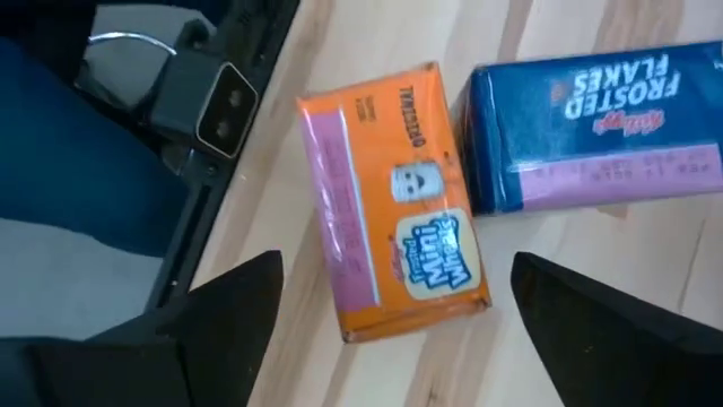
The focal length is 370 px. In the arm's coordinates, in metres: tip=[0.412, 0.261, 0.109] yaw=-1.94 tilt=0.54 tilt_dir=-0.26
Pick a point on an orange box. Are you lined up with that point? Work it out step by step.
Orange box: pixel (394, 260)
Where the gripper would land: (398, 267)
Offset right in the image ≈ -0.001 m
Offset up in the image ≈ 0.002 m
Image right, in the arm's axes = (cos(yaw), sin(yaw)) = (cos(-1.94), sin(-1.94)) = (-0.361, -0.933)
Image up, in the arm's axes = (-sin(yaw), cos(yaw)) = (0.933, -0.361)
Move = offset right * image right + offset up * image up = -0.001 * (-0.361, -0.933) + 0.002 * (0.933, -0.361) = (0.002, 0.000) m
Target = tip + move = (0.412, 0.261) + (0.002, 0.000) = (0.414, 0.261) m
Distance to move = sqrt(0.002^2 + 0.000^2) = 0.002 m
Lined up (within 0.02 m)? 0.002 < 0.02, so yes
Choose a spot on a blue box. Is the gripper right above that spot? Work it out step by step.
Blue box: pixel (598, 124)
Where the gripper would land: (398, 267)
Offset right in the image ≈ 0.054 m
Offset up in the image ≈ 0.038 m
Image right, in the arm's axes = (cos(yaw), sin(yaw)) = (cos(-1.94), sin(-1.94)) = (-0.361, -0.933)
Image up, in the arm's axes = (-sin(yaw), cos(yaw)) = (0.933, -0.361)
Move = offset right * image right + offset up * image up = 0.054 * (-0.361, -0.933) + 0.038 * (0.933, -0.361) = (0.016, -0.064) m
Target = tip + move = (0.412, 0.261) + (0.016, -0.064) = (0.428, 0.197) m
Distance to move = sqrt(0.016^2 + (-0.064)^2) = 0.066 m
Lined up (within 0.02 m)? 0.066 >= 0.02, so no
